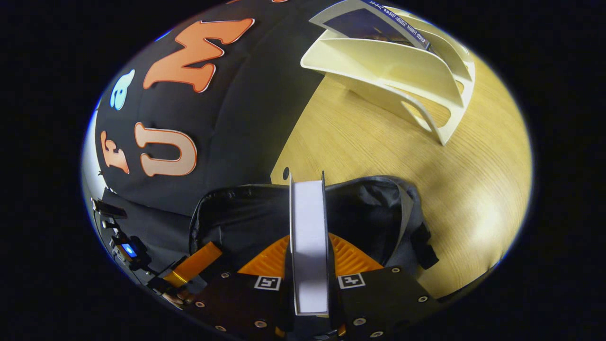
- Is point (x=420, y=101) nearer to the point the photo was taken from than point (x=259, y=148)?
[A] Yes [B] No
- A
- how far point (x=420, y=101) from point (x=314, y=229)
[A] 20.6 cm [B] 41.8 cm [C] 29.4 cm
- C
- How far does the camera sit from point (x=223, y=84)?
[A] 69.1 cm [B] 34.4 cm
- B
- Please compute the straight-line distance between point (x=206, y=186) and point (x=403, y=154).
[A] 78.0 cm [B] 48.2 cm
- A
- How far does point (x=199, y=176) lie from the point of view of this shot?
[A] 56.6 cm [B] 97.3 cm
- A
- How far does point (x=223, y=84) sit from point (x=259, y=148)?
[A] 20.5 cm [B] 59.3 cm [C] 34.8 cm
- C
